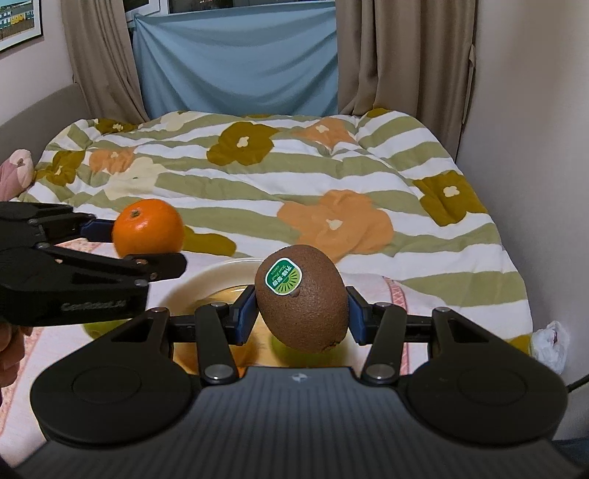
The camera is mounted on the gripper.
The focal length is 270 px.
Q: If I'm looking through this camera, how far away is the kiwi at pixel (302,299) in millimeters? Roughly is fine. Tell me briefly.
A: Roughly 118 millimetres from the viewpoint.
Q: How much is the distance from the plate at pixel (199,280) to the kiwi at pixel (302,299) in millimeters? Roughly is fine. Tell me briefly.
A: Just about 205 millimetres.
Q: Check which of point (145,109) and the plate at pixel (199,280) is farther from the camera. Tell me briefly.
A: Point (145,109), it's more distant.
Q: Which is nearer in depth, point (277,28) or point (124,299)? Tell me briefly.
A: Should be point (124,299).
Q: How far does point (277,28) sit from point (124,299) in millimeters? Roughly is fine. Tell me briefly.
A: Best guess: 1420 millimetres.
Q: Find the real distance, not the image one, between point (335,245) and point (387,292). [millimeters] Roughly is fine. Tell me briefly.
A: It's about 306 millimetres.
